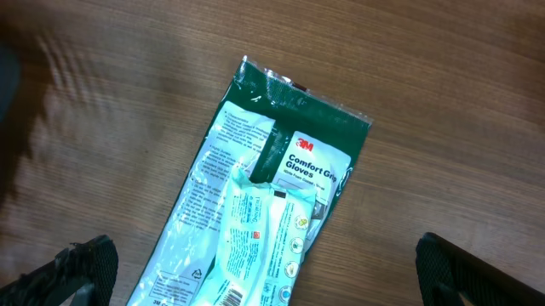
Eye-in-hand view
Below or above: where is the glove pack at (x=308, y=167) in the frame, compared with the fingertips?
above
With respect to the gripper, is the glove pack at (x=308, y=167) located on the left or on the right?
right
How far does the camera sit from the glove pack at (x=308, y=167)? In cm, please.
about 25.6 cm
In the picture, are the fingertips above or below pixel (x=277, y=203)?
below
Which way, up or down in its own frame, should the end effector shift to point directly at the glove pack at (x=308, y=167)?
down
